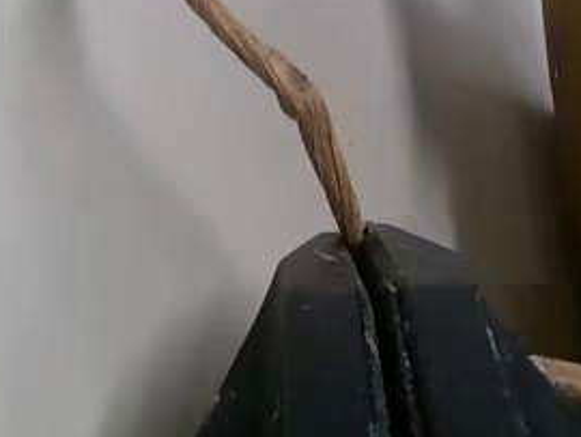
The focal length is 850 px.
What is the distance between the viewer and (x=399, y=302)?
0.074m

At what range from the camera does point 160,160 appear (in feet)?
0.358

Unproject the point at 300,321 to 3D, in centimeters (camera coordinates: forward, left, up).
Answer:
(7.2, -0.1, -0.9)

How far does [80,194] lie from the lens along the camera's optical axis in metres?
0.098

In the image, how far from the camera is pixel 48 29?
10.3 cm

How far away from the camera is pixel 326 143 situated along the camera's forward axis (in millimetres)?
91

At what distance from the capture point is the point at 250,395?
68 millimetres

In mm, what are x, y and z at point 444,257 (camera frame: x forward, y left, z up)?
(82, -15, -4)

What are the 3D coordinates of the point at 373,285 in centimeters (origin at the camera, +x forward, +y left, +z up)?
(7.9, -0.8, -0.6)

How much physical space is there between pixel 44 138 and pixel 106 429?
3.3cm

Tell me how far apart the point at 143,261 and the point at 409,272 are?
3.8 cm

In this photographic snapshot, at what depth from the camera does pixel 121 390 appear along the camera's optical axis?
0.094 m

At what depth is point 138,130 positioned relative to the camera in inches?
4.25

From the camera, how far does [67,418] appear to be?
88 mm

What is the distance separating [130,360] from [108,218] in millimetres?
17
